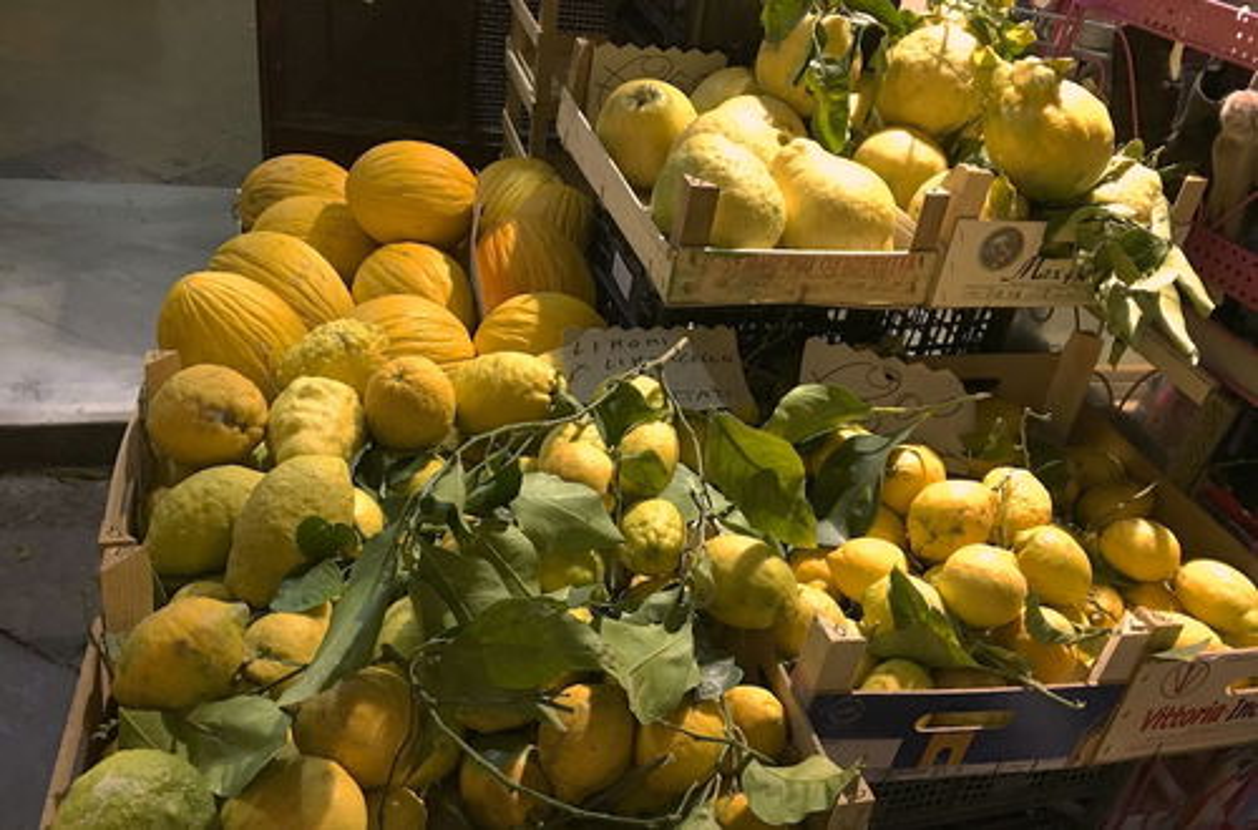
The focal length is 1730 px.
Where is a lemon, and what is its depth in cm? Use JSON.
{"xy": [1047, 132], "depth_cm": 164.7}
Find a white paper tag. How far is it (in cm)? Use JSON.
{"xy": [680, 373], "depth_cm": 173.9}
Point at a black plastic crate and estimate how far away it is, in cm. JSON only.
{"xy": [786, 320], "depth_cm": 187.5}
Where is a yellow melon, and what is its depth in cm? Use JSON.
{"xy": [230, 325], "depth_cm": 177.7}
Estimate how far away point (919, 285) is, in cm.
167.1
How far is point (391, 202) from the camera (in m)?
1.984
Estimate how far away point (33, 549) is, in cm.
241.1
